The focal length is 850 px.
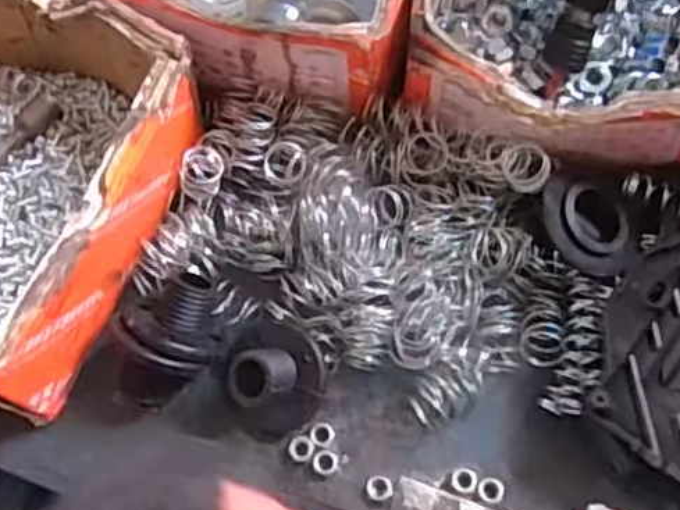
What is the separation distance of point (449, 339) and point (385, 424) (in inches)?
1.70

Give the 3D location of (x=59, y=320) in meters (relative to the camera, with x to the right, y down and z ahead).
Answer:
(-0.105, 0.024, 0.318)

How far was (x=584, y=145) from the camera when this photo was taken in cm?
33.9

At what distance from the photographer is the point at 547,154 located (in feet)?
1.161

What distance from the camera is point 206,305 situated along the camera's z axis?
1.144 feet

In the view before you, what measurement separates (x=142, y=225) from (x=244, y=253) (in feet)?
0.148

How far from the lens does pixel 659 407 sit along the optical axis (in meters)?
0.332

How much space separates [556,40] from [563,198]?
7.1 centimetres

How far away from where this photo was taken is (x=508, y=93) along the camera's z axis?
0.330 meters

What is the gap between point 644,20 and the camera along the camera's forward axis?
37.8 centimetres

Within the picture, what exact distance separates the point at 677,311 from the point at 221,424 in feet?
0.610

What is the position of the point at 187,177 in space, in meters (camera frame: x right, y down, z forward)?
(-0.068, -0.035, 0.373)

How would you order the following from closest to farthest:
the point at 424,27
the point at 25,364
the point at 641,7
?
1. the point at 25,364
2. the point at 424,27
3. the point at 641,7

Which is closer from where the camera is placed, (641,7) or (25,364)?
(25,364)

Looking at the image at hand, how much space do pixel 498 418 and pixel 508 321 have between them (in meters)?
0.039

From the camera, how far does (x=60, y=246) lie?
0.305 m

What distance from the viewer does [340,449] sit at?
35.2cm

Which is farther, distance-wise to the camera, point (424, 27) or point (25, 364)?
point (424, 27)

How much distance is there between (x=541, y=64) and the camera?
0.368 m

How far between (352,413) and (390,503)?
3.8cm

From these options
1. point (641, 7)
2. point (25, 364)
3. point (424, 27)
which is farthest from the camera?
point (641, 7)

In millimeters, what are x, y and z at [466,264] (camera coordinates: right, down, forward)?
(52, 3, 359)
